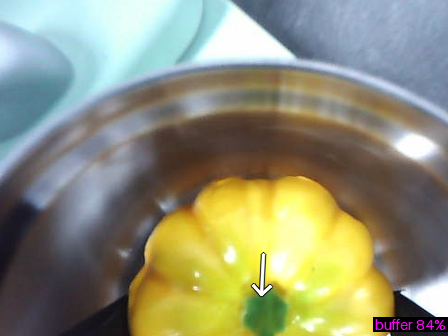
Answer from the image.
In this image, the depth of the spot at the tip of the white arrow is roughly 10 centimeters.
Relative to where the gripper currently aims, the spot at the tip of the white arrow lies 0 centimeters to the left and 2 centimeters up.
